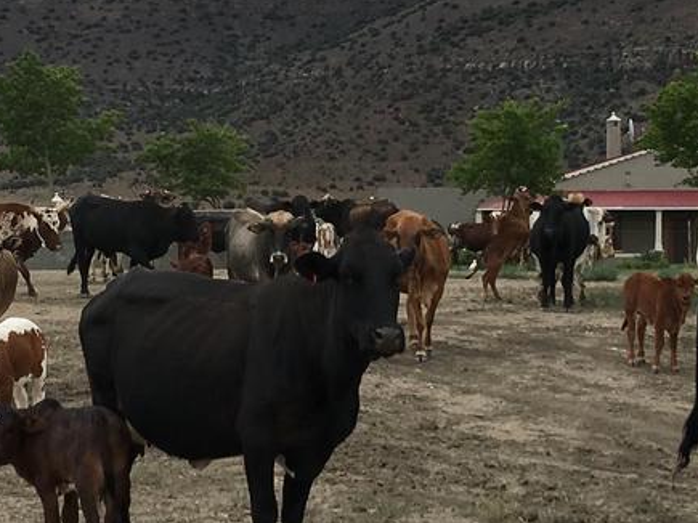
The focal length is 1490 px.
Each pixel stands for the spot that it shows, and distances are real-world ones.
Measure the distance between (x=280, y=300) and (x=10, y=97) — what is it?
59.6 meters

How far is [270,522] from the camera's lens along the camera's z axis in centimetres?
777

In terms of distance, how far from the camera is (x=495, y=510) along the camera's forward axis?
34.5 feet

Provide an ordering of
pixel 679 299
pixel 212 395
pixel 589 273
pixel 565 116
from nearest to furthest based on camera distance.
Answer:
1. pixel 212 395
2. pixel 679 299
3. pixel 589 273
4. pixel 565 116

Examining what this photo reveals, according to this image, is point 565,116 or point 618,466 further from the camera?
point 565,116

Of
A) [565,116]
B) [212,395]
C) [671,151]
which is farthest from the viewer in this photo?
[565,116]

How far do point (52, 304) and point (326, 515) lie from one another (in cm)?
1863

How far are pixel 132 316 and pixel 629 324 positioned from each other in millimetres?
12290

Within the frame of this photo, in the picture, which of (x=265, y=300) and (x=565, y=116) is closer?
(x=265, y=300)

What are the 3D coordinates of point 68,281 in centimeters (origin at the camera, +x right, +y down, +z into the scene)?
(-689, 51, 3617)

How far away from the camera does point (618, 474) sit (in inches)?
487

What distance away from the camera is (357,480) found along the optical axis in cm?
1159

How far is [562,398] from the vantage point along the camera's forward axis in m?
16.7

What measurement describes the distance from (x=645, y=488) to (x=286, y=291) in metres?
4.76

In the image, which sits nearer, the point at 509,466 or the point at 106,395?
the point at 106,395

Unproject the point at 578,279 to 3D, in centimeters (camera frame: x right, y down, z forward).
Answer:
(428, 33, 2862)

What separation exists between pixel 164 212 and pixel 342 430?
2261 centimetres

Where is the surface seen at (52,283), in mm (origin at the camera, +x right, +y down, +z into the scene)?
(-7243, 542, 35911)

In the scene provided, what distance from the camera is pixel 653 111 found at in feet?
162

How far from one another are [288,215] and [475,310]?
5.44 m

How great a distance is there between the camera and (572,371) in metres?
18.9

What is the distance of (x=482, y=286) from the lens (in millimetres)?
33725

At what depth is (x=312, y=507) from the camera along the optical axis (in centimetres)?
1051
